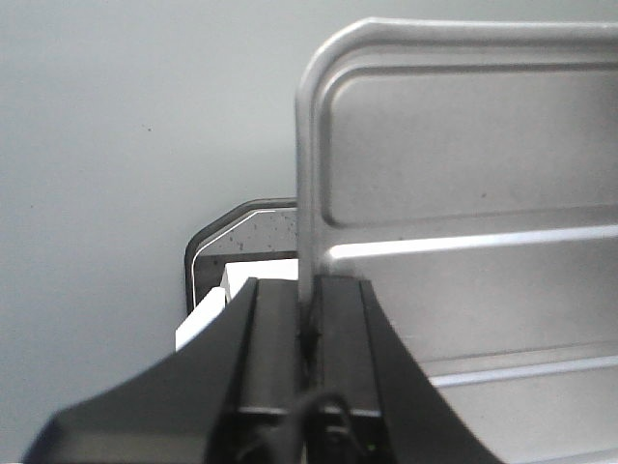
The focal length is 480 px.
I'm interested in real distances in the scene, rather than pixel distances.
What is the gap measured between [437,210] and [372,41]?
0.047m

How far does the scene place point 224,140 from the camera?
86.6 cm

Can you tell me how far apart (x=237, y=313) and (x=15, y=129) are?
3.335 feet

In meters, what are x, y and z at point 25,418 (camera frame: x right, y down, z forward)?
(-0.578, 0.440, 1.021)

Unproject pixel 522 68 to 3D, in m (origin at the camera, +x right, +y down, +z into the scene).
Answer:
(0.058, -0.037, 0.123)

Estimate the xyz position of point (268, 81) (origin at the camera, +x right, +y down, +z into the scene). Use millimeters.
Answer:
(-57, -258, 952)

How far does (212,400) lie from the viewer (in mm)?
71

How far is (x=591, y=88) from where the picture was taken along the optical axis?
129 mm

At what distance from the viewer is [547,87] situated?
12.5cm

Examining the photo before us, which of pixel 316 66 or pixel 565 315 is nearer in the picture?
pixel 316 66

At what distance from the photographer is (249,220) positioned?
2.589ft

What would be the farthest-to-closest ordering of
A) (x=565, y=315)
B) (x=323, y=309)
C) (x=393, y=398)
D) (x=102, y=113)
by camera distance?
1. (x=102, y=113)
2. (x=565, y=315)
3. (x=323, y=309)
4. (x=393, y=398)

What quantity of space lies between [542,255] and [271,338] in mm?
85

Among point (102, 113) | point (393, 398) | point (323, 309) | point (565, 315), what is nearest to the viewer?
point (393, 398)

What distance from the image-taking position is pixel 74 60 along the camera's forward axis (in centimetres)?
92.0

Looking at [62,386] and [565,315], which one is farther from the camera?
[62,386]

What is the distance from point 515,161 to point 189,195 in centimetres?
76.3

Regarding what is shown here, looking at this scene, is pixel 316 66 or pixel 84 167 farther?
pixel 84 167

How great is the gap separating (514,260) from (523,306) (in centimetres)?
1.6

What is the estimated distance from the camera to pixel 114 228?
0.920m

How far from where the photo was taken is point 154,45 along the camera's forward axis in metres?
0.930

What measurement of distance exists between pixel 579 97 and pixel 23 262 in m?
1.058

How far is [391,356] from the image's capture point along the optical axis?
90 mm
